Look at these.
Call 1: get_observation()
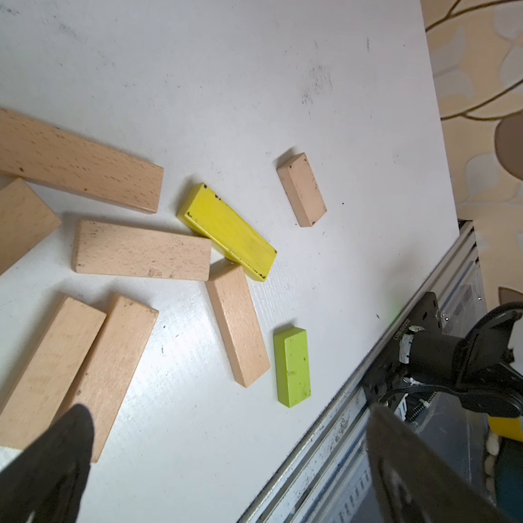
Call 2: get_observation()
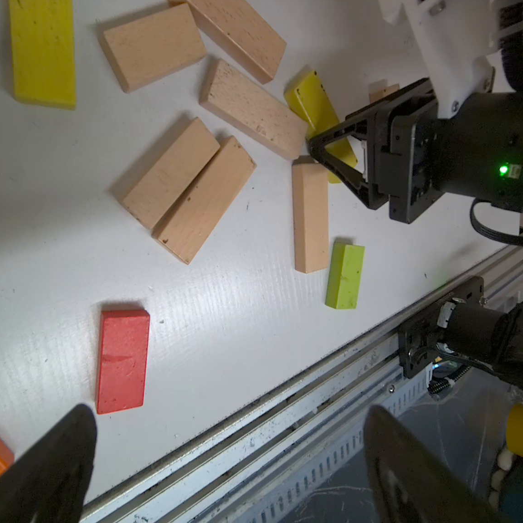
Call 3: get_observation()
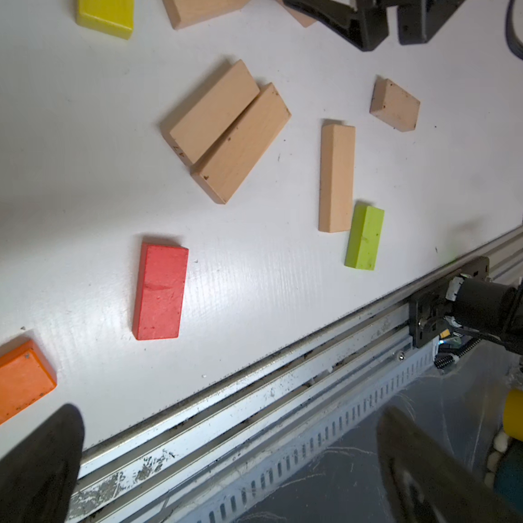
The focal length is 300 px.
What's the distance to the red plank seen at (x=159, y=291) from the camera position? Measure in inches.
8.0

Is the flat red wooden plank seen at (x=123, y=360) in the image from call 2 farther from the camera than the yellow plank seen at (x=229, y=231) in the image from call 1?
no

